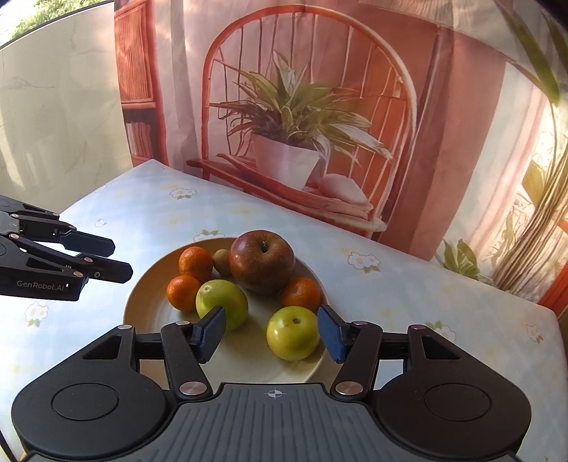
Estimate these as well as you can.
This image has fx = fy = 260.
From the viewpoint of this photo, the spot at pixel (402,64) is 27.2 cm away.
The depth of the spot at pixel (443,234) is 40.7 cm.
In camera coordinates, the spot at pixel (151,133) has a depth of 58.6 cm.
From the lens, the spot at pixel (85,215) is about 37.5 cm away.
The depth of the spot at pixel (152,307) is 24.9 cm.
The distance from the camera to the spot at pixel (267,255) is 24.5 cm.
